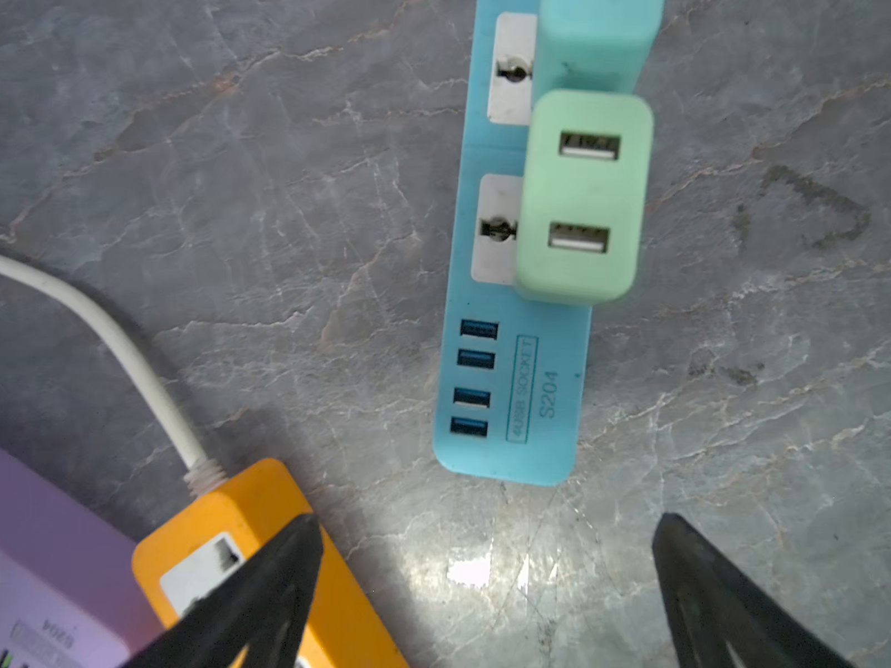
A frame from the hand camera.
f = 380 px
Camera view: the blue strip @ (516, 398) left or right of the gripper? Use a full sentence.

Aligning the TCP with the blue strip @ (516, 398) requires a shift to the right.

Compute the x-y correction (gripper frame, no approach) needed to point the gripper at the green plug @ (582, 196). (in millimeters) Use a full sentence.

To line the gripper up with the green plug @ (582, 196) in its own frame, it should move 21 millimeters right and 74 millimeters up.

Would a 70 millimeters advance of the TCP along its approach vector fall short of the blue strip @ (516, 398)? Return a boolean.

False

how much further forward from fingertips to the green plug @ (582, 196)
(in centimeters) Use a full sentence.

Along the gripper's pointing direction, the green plug @ (582, 196) lies ahead of the fingertips by 1.9 centimeters.

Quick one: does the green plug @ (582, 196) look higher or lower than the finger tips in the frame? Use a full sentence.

The green plug @ (582, 196) is higher in the frame.

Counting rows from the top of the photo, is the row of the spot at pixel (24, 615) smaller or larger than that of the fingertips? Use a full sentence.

The row number is larger for the spot at pixel (24, 615).

